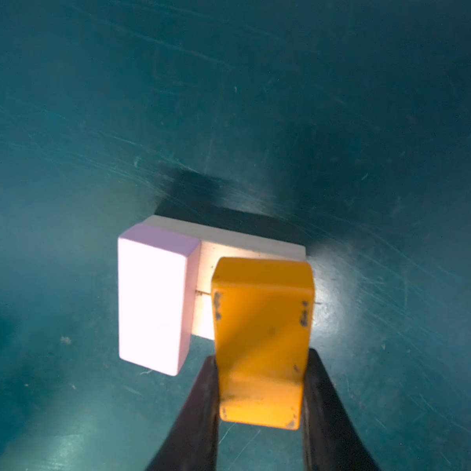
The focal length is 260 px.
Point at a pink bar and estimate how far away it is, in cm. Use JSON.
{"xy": [157, 254], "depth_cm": 10.0}
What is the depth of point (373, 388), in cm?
13.7
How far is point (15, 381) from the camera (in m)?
0.193
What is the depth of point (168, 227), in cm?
11.7
